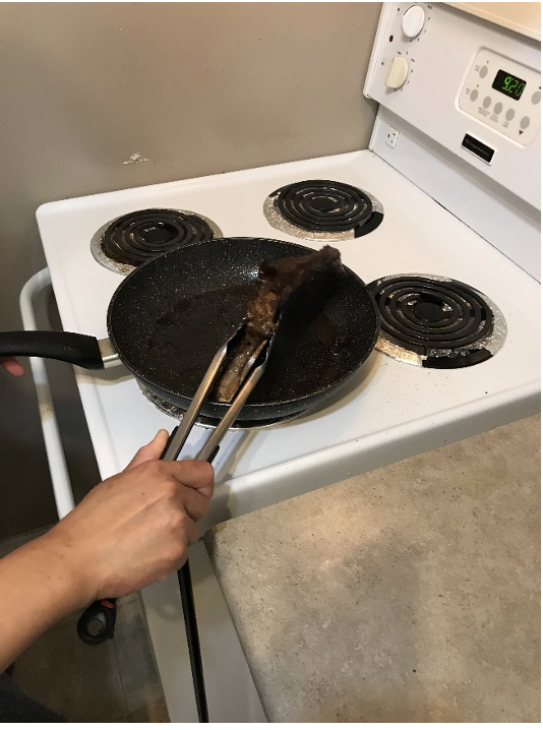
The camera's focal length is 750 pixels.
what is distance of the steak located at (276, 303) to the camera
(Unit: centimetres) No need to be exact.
approximately 79 cm
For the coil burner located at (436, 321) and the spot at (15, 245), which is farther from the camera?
the spot at (15, 245)
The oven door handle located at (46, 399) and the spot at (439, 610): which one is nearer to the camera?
the spot at (439, 610)
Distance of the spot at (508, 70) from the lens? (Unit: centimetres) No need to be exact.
approximately 99 cm
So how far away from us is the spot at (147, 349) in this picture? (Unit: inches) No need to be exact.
approximately 36 in
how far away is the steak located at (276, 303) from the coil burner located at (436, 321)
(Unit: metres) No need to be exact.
approximately 0.29 m
